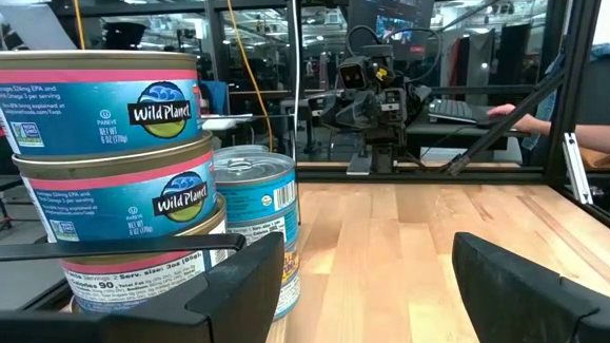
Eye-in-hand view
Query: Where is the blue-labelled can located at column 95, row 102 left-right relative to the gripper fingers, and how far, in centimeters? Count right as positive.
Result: -10.7
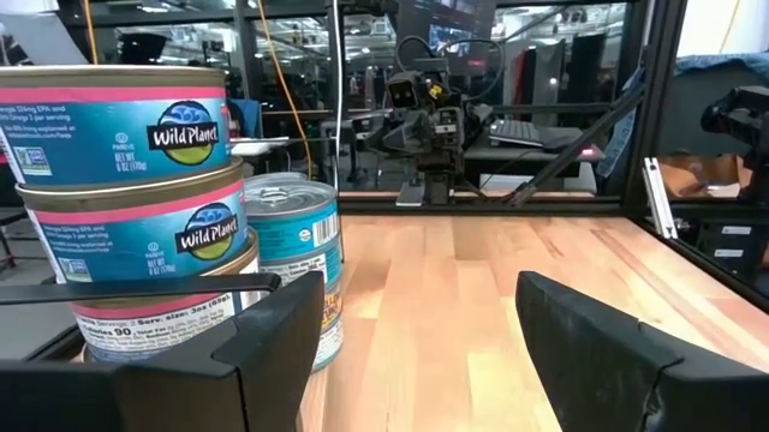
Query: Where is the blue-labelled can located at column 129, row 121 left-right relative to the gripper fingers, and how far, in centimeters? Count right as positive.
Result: -10.2
